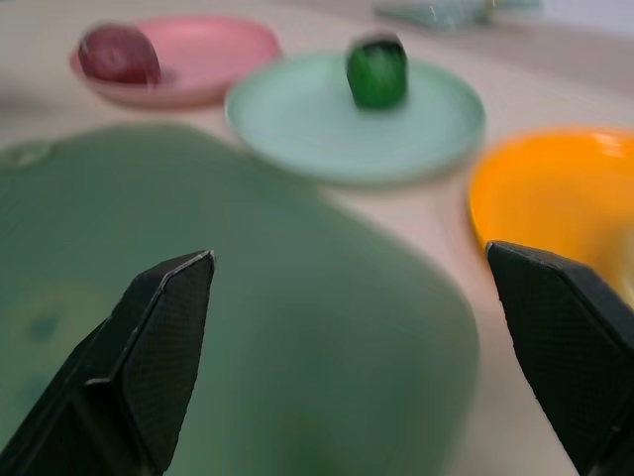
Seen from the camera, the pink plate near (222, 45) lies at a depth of 17 inches.
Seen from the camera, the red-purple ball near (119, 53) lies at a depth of 13 inches.
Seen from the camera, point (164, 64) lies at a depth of 16 inches.
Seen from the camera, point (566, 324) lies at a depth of 3 inches.
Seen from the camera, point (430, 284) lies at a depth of 8 inches.
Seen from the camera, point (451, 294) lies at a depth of 8 inches.
